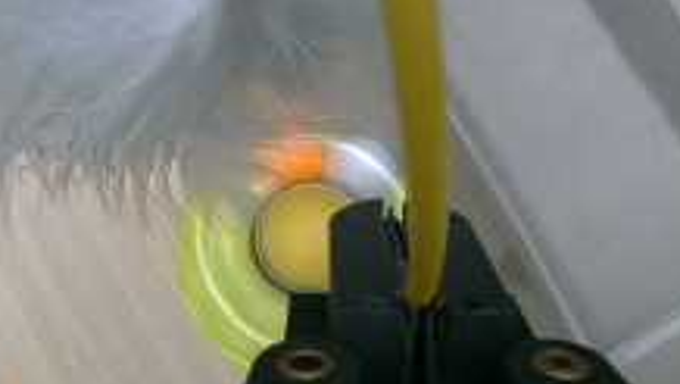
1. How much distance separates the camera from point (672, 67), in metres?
0.501 metres
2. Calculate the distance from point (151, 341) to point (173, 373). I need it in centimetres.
2.5 centimetres
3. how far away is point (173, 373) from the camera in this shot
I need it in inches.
17.3 inches
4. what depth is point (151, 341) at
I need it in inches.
17.4 inches
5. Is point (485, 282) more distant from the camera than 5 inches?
no
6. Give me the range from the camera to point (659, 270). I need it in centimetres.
47.4 centimetres
